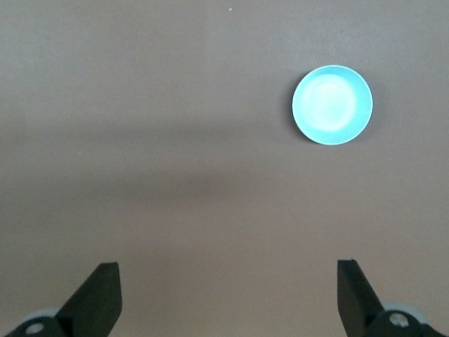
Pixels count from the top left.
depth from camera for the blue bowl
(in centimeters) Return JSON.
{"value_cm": 59}
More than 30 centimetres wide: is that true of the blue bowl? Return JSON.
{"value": false}
